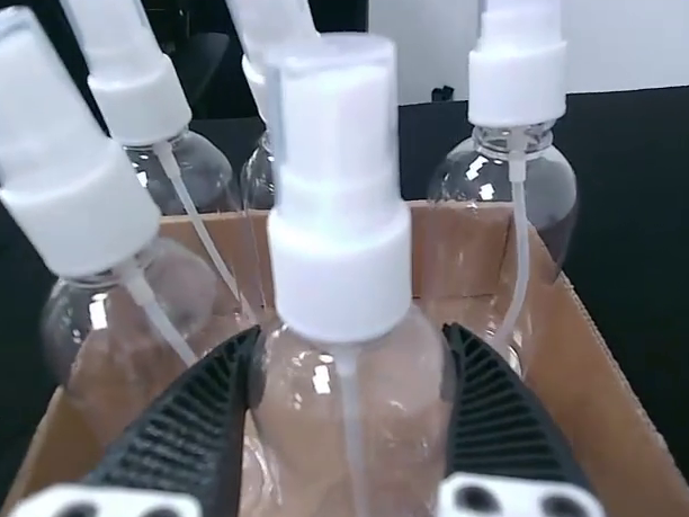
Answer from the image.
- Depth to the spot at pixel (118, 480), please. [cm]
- about 8.2 centimeters
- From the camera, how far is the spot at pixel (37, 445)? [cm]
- about 11.9 centimeters
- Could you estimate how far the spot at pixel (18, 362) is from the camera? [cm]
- about 21.2 centimeters
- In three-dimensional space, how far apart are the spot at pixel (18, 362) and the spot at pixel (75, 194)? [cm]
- about 16.7 centimeters
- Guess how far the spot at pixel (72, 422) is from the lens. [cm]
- about 13.2 centimeters
